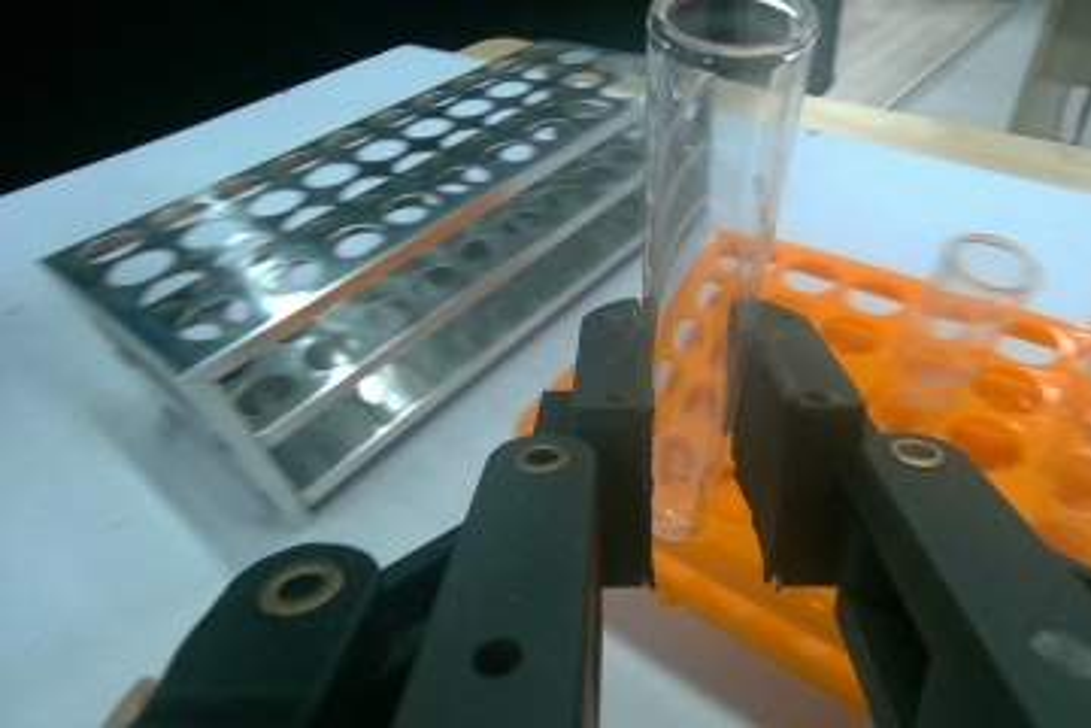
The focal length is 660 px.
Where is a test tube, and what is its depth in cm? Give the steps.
Pixel: (956, 338)
Edge pixels: (909, 315), (985, 353)
Size in the image = √((985 − 909)² + (353 − 315)²) = 85 px
Real size ≈ 2.3 cm
Distance from the camera = focal length × real size / size in the image = 660 × 2.3 / 85 = 17.9 cm
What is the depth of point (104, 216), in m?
0.384
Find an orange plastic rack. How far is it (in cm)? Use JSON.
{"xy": [1004, 423], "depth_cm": 16.9}
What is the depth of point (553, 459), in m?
0.075
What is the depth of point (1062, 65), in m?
1.280
